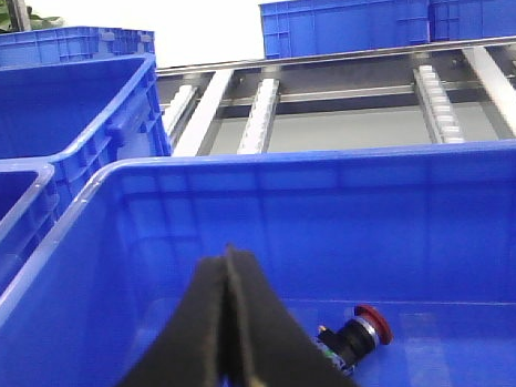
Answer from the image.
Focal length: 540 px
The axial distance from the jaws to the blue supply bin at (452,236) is 0.314 m.
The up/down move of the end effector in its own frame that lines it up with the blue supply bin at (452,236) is 0.165 m down.
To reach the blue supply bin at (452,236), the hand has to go right.
